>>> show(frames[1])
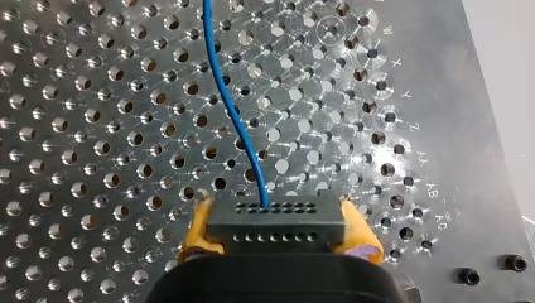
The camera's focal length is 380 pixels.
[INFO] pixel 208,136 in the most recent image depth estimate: 22.8 cm
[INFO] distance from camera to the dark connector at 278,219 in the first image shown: 10.6 cm
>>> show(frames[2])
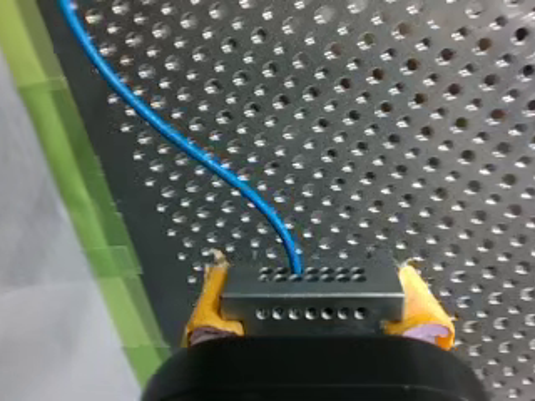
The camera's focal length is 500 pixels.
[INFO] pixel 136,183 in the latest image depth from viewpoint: 36.6 cm
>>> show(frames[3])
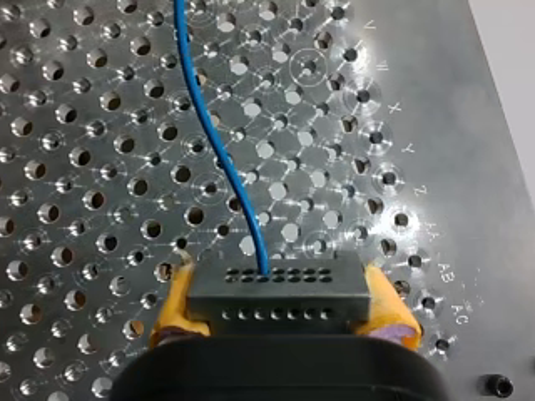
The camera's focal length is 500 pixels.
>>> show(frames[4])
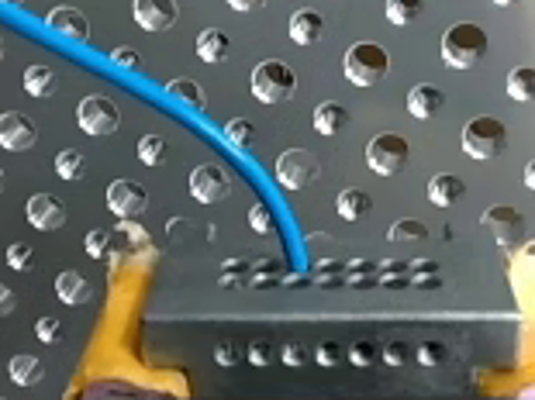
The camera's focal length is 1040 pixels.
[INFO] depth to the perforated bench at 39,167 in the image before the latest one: 22.7 cm
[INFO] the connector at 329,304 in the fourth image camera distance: 11.0 cm
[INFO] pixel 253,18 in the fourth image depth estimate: 20.8 cm
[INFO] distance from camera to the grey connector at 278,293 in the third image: 10.0 cm
